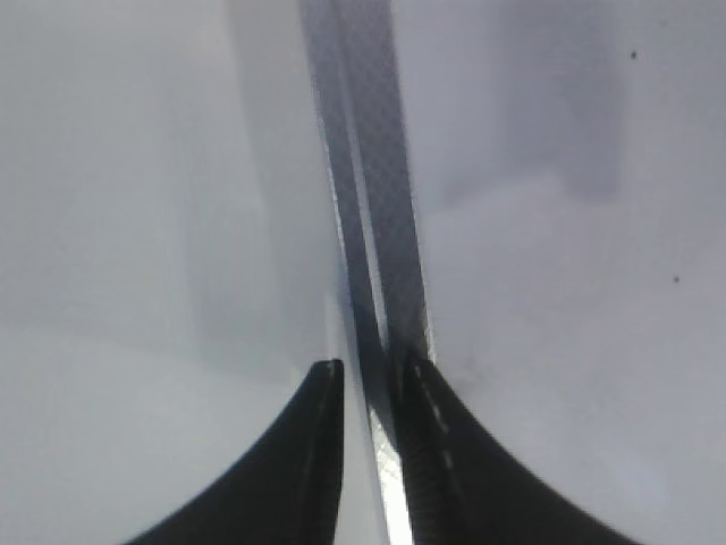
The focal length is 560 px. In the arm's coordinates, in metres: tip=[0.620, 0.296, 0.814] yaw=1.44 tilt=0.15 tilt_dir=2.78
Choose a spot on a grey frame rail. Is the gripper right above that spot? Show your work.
Grey frame rail: pixel (379, 262)
Going straight down, the gripper lands at: (374, 405)
Gap right in the image ≈ 0.001 m
Gap up in the image ≈ 0.033 m
Image right, in the arm's axes = (cos(yaw), sin(yaw)) = (cos(1.44), sin(1.44)) = (0.130, 0.991)
Image up, in the arm's axes = (-sin(yaw), cos(yaw)) = (-0.991, 0.130)
Move = gap right · image right + gap up · image up = 0.001 · (0.130, 0.991) + 0.033 · (-0.991, 0.130) = (-0.033, 0.005) m
Target = tip + move = (0.620, 0.296) + (-0.033, 0.005) = (0.587, 0.301) m
Length of the move = √((-0.033)² + 0.005²) = 0.033 m
Lined up (within 0.02 m)? 0.033 ≥ 0.02, so no
